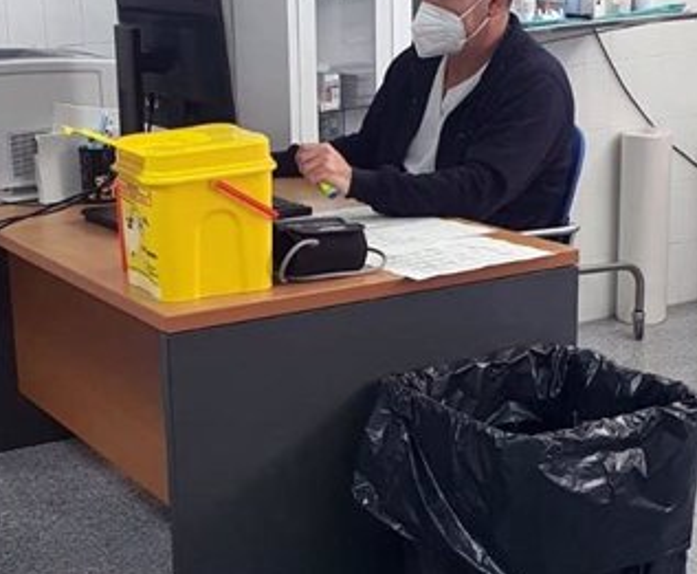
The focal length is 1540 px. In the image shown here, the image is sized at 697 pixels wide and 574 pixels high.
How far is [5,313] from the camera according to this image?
3.89m

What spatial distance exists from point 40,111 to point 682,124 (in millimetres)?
2487

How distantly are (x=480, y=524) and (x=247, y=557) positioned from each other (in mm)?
422

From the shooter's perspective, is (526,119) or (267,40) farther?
(267,40)

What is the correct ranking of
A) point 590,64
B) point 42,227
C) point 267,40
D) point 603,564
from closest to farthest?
1. point 603,564
2. point 42,227
3. point 267,40
4. point 590,64

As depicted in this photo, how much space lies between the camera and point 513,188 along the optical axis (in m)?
3.18

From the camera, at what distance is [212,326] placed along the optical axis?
2.39 m

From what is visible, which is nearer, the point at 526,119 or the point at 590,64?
the point at 526,119

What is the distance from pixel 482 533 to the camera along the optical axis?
7.63ft

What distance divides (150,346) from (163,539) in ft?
1.81

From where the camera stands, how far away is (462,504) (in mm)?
2338

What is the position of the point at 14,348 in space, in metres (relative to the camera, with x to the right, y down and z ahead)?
(-0.86, 0.16, 3.90)

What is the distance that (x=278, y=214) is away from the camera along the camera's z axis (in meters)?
2.91

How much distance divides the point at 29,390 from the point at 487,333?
1552 mm

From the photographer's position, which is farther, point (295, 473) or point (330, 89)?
point (330, 89)

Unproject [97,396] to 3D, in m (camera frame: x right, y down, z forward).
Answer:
(-0.54, 0.24, 3.31)

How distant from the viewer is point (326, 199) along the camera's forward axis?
328 cm

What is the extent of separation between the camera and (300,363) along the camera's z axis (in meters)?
2.49

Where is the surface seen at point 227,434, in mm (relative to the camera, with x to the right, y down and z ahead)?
(-193, 236, 2456)

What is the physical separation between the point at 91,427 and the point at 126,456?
21cm

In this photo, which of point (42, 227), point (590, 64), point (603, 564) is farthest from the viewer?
point (590, 64)

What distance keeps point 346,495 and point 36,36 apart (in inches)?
73.6

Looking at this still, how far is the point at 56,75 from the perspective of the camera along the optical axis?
11.0 ft
